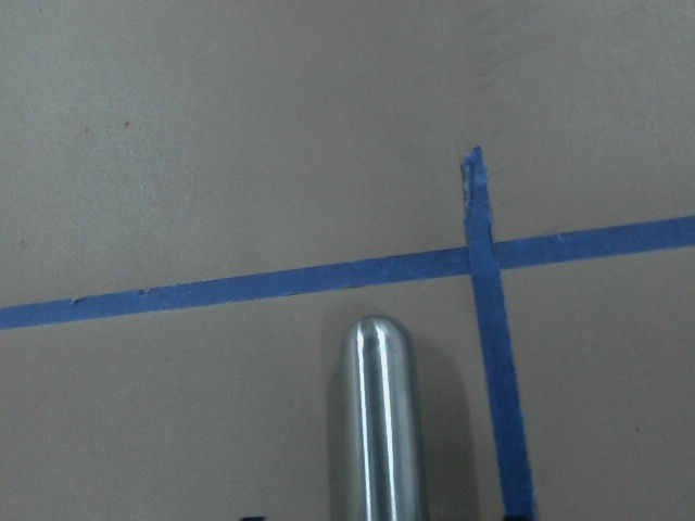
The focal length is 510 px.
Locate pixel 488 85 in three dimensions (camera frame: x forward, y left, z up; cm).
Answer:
(18.9, -5.2, 6.7)

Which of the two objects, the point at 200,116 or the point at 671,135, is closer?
the point at 671,135

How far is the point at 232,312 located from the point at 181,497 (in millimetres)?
70

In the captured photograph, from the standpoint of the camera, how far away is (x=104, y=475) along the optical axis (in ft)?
0.634

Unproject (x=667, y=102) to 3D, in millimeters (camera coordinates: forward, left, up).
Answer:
(172, -109, 55)

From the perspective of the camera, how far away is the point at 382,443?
15.9 cm

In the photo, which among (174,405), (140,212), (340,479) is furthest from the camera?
(140,212)

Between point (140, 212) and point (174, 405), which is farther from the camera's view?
point (140, 212)

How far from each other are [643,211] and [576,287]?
0.111 feet

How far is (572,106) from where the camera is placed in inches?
7.08

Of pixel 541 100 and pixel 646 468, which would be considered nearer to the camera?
pixel 646 468

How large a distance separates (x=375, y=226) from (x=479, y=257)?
3.9cm

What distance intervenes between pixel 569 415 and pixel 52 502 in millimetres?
194

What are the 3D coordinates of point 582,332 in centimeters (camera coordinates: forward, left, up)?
(16.4, -7.6, -2.2)

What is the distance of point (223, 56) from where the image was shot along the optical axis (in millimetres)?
220

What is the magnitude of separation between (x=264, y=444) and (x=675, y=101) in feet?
0.611

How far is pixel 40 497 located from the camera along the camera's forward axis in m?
0.198

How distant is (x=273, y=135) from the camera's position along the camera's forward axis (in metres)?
0.207

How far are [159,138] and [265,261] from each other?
0.077 metres

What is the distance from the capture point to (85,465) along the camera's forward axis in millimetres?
196

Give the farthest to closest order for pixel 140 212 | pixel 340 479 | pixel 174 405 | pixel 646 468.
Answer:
pixel 140 212 → pixel 174 405 → pixel 340 479 → pixel 646 468

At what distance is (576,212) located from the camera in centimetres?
17.2

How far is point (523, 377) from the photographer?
0.542ft
